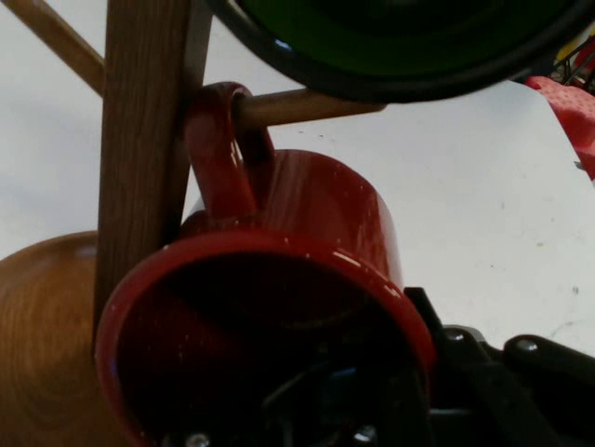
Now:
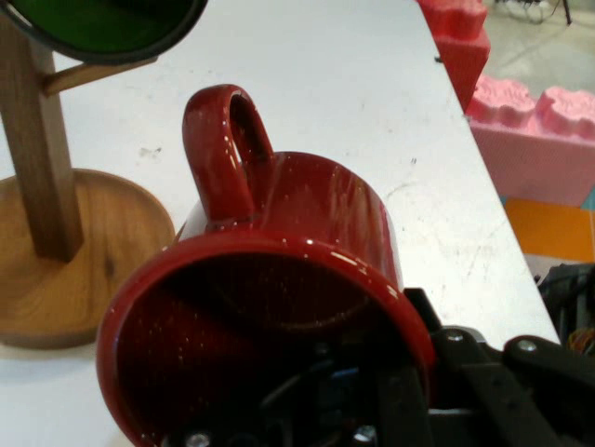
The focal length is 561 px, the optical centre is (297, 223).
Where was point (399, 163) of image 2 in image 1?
[558, 290]
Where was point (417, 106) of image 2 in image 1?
[566, 218]
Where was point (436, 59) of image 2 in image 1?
[577, 164]
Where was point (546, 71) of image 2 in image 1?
out of view
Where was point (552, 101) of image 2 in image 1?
out of view
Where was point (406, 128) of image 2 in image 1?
[558, 243]
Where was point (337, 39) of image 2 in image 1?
[462, 122]
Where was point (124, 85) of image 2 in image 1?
hidden
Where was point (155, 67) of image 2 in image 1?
hidden
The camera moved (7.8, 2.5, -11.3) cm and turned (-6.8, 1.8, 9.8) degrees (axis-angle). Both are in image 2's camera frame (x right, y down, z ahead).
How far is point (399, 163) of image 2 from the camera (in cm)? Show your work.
Match in image 1: (558, 290)
Lens distortion: small
Corrected for the turn = (558, 290) rotated by (6.8, -1.8, -9.8) degrees = (538, 180)
Shift in x = 538 - 399 = 139 px
Pixels from centre = 538 - 297 = 241 px
Depth = (focal length · move right - pixels from centre · move ahead) / shift = (561 · 7.8 - 241 · (-11.3)) / 139 = (4375.8 - (-2723.3)) / 139 = 7099.1 / 139 = 51.1 cm
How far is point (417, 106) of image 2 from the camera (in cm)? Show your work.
Match in image 1: (566, 218)
Lens distortion: small
Corrected for the turn = (566, 218) rotated by (6.8, -1.8, -9.8) degrees = (538, 108)
Shift in x = 538 - 417 = 121 px
Pixels from centre = 538 - 297 = 241 px
Depth = (focal length · move right - pixels from centre · move ahead) / shift = (561 · 7.8 - 241 · (-11.3)) / 121 = (4375.8 - (-2723.3)) / 121 = 7099.1 / 121 = 58.7 cm
